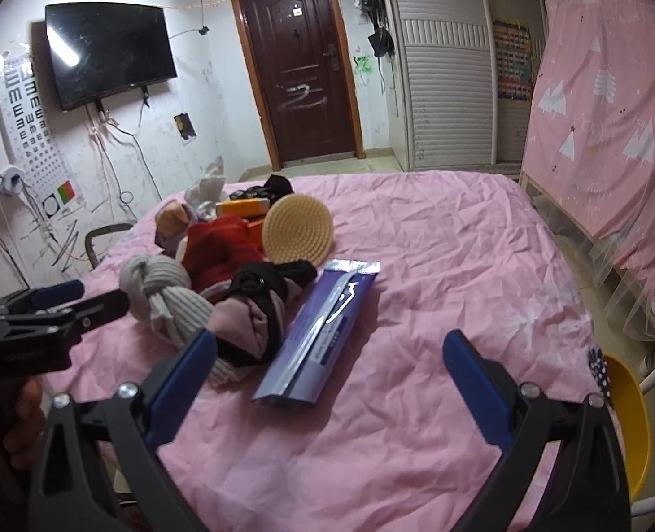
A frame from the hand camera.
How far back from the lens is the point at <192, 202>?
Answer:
About 28.0 cm
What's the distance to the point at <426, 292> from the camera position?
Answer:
About 18.1 cm
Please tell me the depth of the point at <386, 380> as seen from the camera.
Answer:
About 14.4 cm
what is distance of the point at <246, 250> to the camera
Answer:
About 21.7 cm
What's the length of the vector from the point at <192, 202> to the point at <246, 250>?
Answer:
About 12.3 cm
